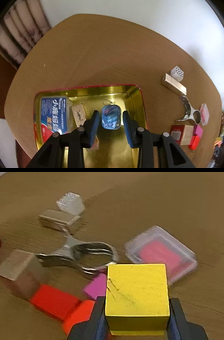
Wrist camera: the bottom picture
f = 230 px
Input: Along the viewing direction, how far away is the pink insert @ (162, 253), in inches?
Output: The camera is 11.5 in from the pink insert @ (162, 253).
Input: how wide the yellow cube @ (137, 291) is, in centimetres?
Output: Best guess: 3.1 cm.
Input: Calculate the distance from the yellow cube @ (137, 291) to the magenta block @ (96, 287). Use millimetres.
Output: Looks like 143 mm.
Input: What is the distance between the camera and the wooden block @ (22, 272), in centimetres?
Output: About 25.9 cm.
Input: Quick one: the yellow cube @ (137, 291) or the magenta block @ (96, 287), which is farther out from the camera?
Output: The magenta block, I'd say.
